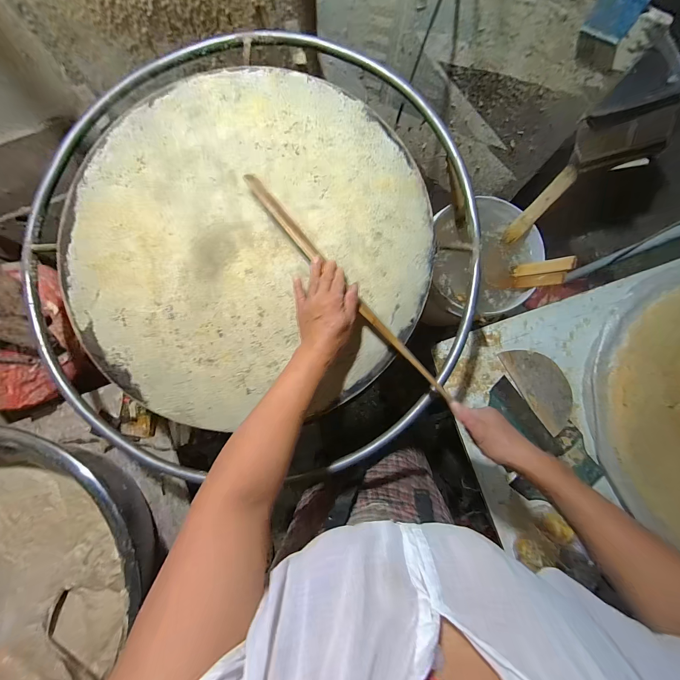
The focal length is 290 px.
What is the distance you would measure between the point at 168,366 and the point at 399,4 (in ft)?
2.633

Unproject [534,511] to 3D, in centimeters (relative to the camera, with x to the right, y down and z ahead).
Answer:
(40.6, 35.9, 60.8)

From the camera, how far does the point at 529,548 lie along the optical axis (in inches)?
22.73

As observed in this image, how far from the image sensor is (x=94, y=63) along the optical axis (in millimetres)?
617

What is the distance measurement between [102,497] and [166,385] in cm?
23.1

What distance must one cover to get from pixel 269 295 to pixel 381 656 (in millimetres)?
436

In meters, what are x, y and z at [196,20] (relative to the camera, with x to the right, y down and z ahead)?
(-0.301, -0.672, 0.610)

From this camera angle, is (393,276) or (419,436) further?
(419,436)

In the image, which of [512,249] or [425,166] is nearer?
[512,249]

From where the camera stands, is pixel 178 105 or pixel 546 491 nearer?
pixel 546 491

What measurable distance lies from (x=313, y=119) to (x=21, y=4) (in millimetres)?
491

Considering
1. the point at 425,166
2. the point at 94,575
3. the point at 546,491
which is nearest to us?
the point at 546,491

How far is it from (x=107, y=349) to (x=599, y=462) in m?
1.000

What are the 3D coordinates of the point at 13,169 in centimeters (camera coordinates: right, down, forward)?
(-86.0, -45.1, 76.7)

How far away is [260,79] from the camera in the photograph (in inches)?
21.05

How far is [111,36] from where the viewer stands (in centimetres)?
59.6

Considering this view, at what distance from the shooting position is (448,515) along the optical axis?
60.5 centimetres

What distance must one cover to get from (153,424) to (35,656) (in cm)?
49.2

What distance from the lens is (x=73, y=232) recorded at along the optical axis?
1.663ft

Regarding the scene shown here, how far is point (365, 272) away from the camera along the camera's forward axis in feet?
1.635

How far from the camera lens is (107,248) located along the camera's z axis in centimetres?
49.9

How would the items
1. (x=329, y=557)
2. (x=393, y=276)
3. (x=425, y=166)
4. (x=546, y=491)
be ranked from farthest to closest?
(x=425, y=166)
(x=393, y=276)
(x=546, y=491)
(x=329, y=557)

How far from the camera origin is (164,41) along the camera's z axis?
625 mm
